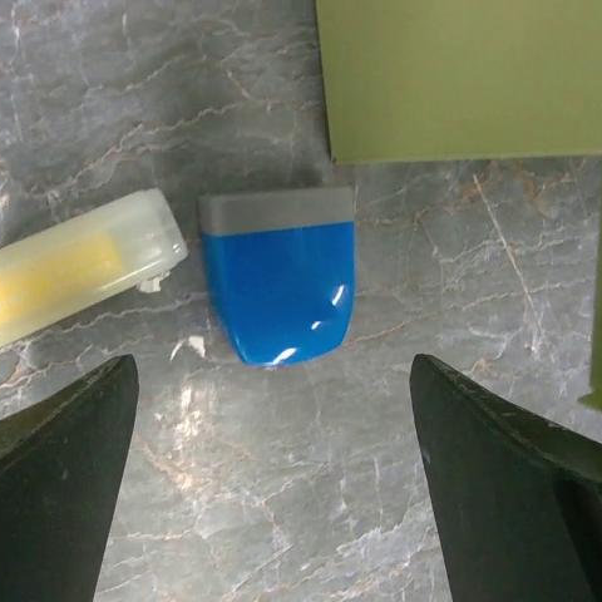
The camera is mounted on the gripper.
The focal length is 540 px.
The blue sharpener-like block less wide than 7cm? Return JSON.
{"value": true}
